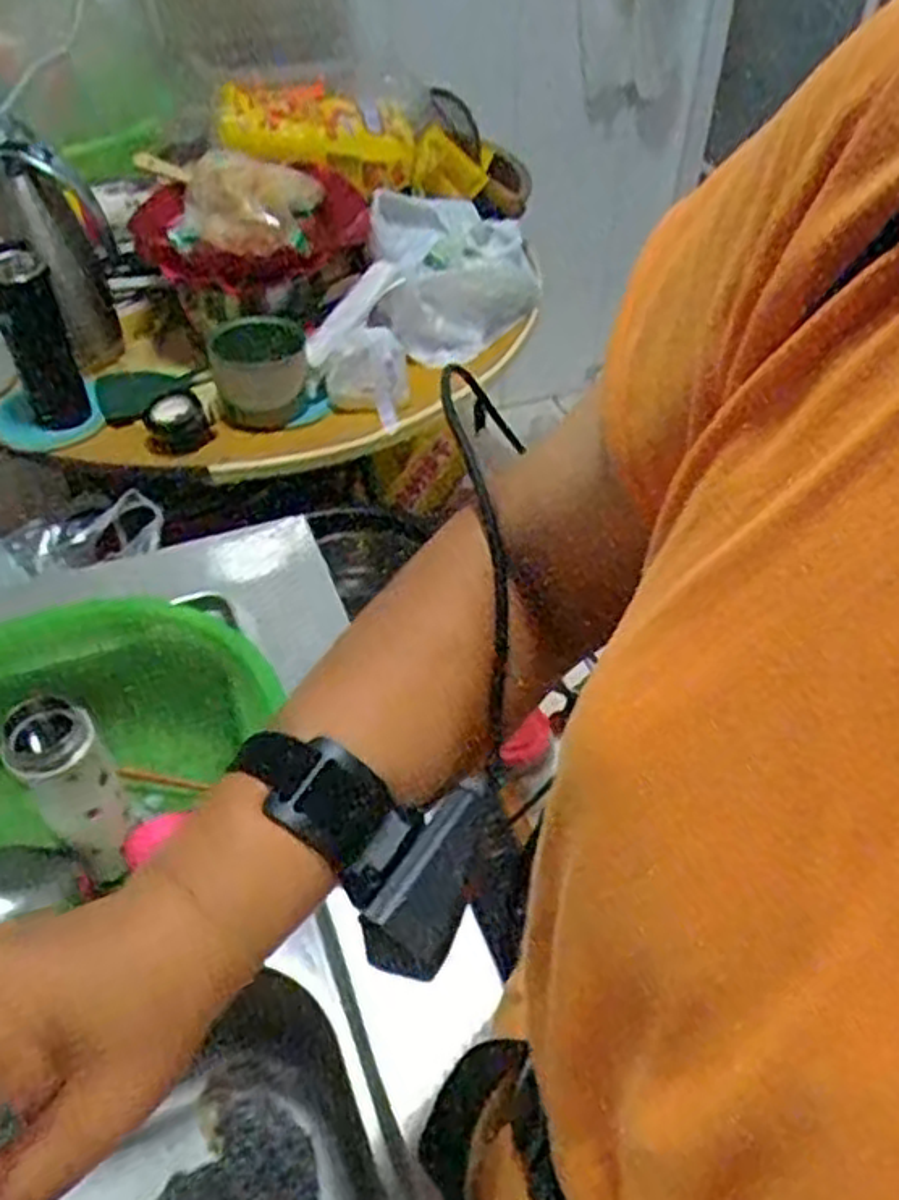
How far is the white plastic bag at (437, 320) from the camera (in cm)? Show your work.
Edges: (483, 217), (383, 428)
Physical span: about 25.1 cm
Span in pixels = sqrt((483 - 383)^2 + (428 - 217)^2) = 233 px
Focal length: about 960 px
Depth = focal length * physical span / span in pixels = 960 * 25.1 / 233 = 103.4 cm
